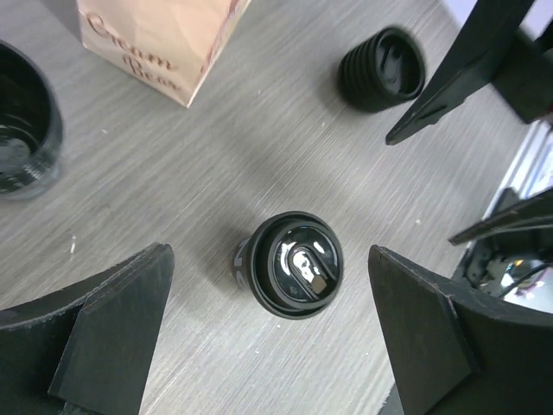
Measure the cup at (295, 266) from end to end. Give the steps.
Physical size ≈ 8.2 cm
Endpoints: (258, 229), (330, 302)
Size in the image = √((330 - 258)² + (302 - 229)²) = 103 px
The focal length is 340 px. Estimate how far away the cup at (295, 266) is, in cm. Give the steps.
Depth = focal length × physical size / size in the image = 340 × 8.2 / 103 = 27.1 cm
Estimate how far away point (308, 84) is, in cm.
43.4
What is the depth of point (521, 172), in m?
0.61
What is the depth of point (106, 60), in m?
0.33
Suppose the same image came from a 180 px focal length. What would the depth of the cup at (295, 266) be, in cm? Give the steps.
Depth = focal length × physical size / size in the image = 180 × 8.2 / 103 = 14.3 cm
